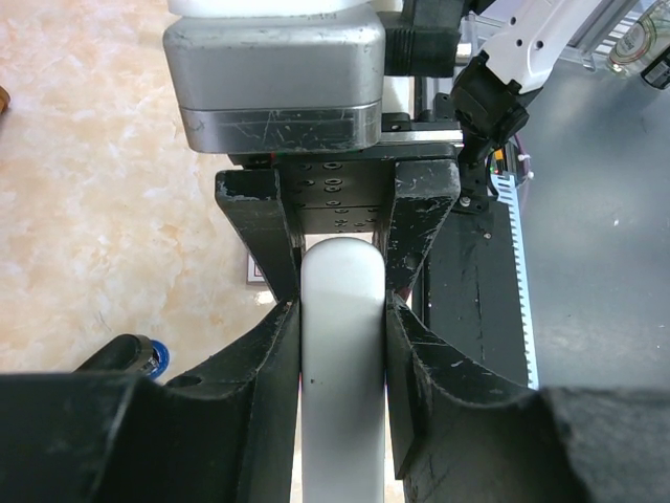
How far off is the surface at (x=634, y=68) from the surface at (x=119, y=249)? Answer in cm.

Roughly 85 centimeters

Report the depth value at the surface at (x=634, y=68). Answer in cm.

Roughly 70 centimeters

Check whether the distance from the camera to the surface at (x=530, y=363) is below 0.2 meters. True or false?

False

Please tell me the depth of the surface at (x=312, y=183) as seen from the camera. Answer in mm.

Roughly 149 millimeters

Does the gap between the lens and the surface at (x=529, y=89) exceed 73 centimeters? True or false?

False

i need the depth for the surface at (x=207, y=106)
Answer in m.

Roughly 0.08 meters

